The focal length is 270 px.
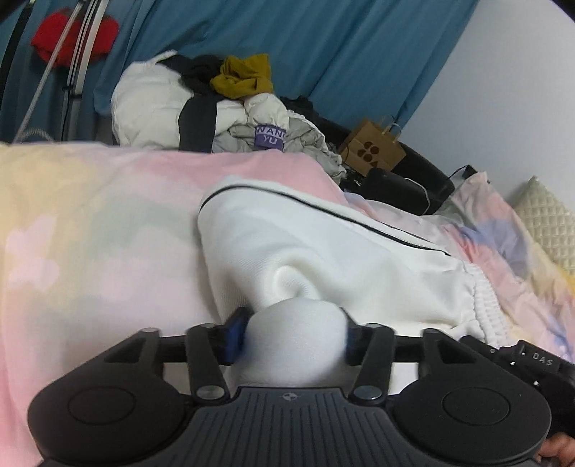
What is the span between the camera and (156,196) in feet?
0.83

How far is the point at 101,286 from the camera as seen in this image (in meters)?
0.17

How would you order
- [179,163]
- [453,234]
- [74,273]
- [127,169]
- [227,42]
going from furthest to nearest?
[227,42] → [453,234] → [179,163] → [127,169] → [74,273]

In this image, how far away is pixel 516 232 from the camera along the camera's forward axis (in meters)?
0.71

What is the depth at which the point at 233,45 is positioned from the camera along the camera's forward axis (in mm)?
966

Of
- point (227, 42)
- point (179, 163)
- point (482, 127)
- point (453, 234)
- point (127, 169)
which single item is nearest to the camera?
point (127, 169)

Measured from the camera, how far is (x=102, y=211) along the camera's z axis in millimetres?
212

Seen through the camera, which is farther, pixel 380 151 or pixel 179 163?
pixel 380 151

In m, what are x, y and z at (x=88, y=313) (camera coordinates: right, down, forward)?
(-0.144, 0.045, 0.147)

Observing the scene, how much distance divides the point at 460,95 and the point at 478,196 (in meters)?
0.95

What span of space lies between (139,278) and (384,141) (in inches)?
56.73

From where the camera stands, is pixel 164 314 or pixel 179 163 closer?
pixel 164 314

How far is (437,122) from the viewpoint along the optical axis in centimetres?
144.3

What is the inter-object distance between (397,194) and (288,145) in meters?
0.46

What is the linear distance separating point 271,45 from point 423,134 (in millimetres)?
1139

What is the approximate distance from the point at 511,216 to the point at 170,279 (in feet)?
3.50

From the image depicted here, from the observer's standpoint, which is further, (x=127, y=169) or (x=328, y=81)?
(x=328, y=81)

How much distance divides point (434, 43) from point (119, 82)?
5.917 feet

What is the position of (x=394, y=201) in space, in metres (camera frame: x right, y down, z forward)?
(0.404, -0.190, 0.989)

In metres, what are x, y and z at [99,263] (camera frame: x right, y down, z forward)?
(-0.156, 0.011, 0.178)

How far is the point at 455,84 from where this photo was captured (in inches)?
50.40

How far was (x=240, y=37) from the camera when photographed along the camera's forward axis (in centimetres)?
94.7

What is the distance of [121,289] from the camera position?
174 mm
